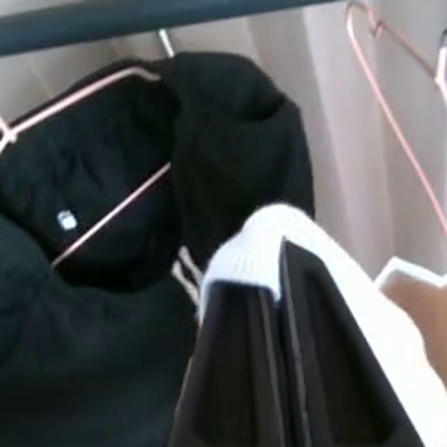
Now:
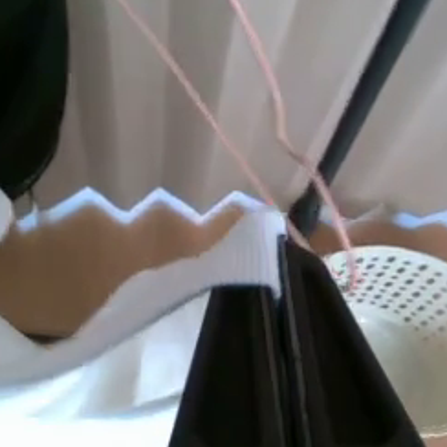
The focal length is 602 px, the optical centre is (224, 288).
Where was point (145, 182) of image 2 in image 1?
[380, 254]
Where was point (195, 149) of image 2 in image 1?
[428, 221]
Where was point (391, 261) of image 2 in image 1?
out of view
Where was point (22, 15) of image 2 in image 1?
[269, 167]
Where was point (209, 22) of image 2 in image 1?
[426, 103]
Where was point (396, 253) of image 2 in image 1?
out of view
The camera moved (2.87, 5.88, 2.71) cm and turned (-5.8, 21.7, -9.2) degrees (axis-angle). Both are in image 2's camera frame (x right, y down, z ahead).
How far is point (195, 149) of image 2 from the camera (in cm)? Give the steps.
Same point in image 1: (428, 221)
Lens distortion: small
With the camera's turn undone = (428, 221) rotated by (5.8, -21.7, 9.2) degrees = (207, 178)
Parallax in y = 178 - 149 = 29 px
Pixels from centre = 178 - 288 = -110 px
Depth = (focal length * move down - pixels from centre * move ahead) / parallax = (602 * 5.88 - (-110) * 2.71) / 29 = (3539.76 - (-298.1)) / 29 = 3837.86 / 29 = 132.3 cm
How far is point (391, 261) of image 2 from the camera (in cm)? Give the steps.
Same point in image 1: out of view, so can't triangulate
Depth by eye ~ 128.0 cm
